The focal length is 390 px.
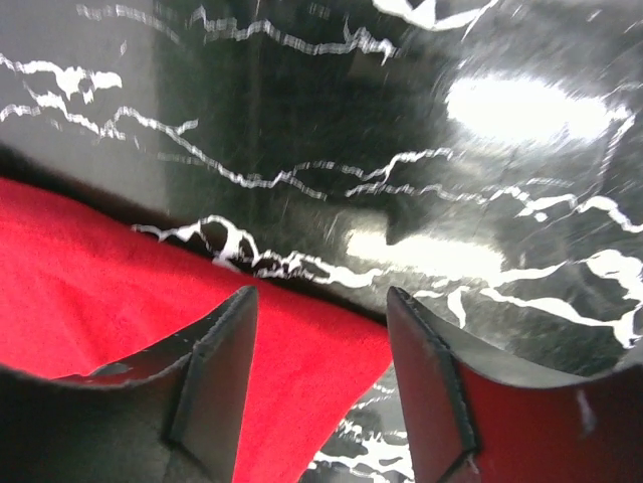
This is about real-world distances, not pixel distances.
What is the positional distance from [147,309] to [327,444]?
135 millimetres

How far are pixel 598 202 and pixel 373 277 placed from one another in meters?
0.092

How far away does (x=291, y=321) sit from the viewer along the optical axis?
17.9 cm

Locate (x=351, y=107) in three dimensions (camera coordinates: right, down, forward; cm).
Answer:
(0.9, -5.0, 14.2)

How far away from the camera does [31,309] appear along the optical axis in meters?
0.206

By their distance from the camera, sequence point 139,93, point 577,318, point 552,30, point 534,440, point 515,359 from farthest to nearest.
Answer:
point 577,318 > point 139,93 > point 552,30 > point 515,359 > point 534,440

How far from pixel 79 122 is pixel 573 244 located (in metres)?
0.205

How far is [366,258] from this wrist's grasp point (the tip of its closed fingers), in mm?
33

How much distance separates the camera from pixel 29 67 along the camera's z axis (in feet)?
0.492

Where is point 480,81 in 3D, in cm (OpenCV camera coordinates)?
(5.3, -5.6, 13.3)

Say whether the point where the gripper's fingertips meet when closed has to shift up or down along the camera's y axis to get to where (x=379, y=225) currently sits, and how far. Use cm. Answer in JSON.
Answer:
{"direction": "up", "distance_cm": 2.8}

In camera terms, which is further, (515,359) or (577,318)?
(577,318)

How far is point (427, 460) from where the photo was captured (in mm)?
96

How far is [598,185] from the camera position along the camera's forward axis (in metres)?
0.145

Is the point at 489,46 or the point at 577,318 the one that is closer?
the point at 489,46

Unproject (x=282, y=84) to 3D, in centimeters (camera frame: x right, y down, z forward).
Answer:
(-1.5, -5.8, 14.1)

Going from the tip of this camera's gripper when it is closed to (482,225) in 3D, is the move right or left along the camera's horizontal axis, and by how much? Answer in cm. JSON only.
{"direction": "right", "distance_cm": 6.5}

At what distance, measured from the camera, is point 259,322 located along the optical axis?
0.183m

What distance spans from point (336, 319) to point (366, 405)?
0.067 metres

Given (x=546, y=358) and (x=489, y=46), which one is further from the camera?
(x=546, y=358)

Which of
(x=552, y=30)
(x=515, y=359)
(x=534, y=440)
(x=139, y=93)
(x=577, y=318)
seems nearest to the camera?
(x=534, y=440)

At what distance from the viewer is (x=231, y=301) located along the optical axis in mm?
128

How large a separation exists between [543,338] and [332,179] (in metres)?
0.122

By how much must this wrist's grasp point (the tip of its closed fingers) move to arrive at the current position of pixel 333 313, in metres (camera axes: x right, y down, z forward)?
(0.005, 0.012, 0.032)

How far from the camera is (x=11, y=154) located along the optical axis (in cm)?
16.9

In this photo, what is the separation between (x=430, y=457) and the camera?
0.305 feet

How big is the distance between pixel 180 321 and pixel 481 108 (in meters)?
0.157
